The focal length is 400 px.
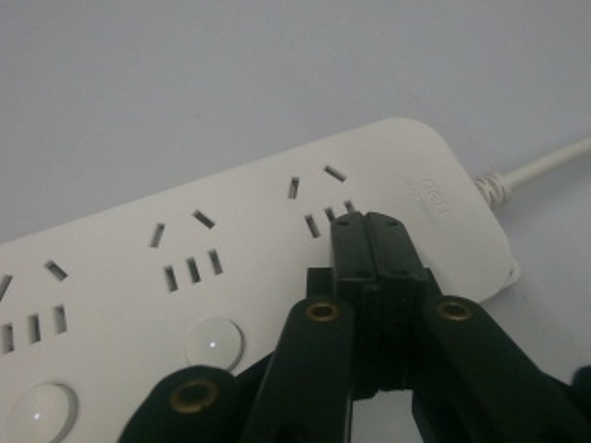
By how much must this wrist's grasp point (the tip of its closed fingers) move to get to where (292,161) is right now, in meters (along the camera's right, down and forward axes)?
(-0.017, -0.025, 0.016)

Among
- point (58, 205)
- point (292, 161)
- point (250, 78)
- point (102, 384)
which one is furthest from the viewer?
point (250, 78)

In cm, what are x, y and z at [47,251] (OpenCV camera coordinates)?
(-7.0, 0.9, 11.8)

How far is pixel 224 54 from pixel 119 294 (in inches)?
5.15

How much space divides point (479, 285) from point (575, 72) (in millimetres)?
142

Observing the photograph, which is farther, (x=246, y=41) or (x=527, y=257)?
(x=246, y=41)

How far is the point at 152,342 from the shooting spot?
105 mm

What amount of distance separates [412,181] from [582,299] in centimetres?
7.9

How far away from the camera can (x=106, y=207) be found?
16.0 cm

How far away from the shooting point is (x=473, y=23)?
7.80 inches

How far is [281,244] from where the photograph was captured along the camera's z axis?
0.115 meters

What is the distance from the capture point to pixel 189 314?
10.8 cm

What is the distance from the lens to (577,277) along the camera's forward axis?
14.0 cm

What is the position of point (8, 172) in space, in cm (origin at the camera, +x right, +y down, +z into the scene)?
(-11.6, -2.0, 16.9)

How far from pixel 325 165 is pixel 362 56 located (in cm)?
9.2

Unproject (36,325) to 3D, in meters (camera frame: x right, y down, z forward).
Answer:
(-0.067, 0.027, 0.108)

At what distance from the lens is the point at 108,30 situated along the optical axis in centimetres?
20.4

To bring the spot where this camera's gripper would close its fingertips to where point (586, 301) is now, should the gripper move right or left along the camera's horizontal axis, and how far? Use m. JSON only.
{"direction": "right", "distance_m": 0.088}

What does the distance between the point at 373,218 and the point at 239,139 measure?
9.4cm

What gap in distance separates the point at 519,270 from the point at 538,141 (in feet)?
0.207

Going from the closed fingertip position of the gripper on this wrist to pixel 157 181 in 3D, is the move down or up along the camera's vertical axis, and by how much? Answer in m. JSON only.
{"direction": "up", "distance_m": 0.022}

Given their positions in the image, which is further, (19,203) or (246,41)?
(246,41)

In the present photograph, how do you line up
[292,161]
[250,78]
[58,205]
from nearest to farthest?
[292,161] → [58,205] → [250,78]

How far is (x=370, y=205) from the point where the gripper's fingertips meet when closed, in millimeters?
15

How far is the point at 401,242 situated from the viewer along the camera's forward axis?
84 mm

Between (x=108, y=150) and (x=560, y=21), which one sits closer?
(x=108, y=150)

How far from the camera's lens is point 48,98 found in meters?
0.186
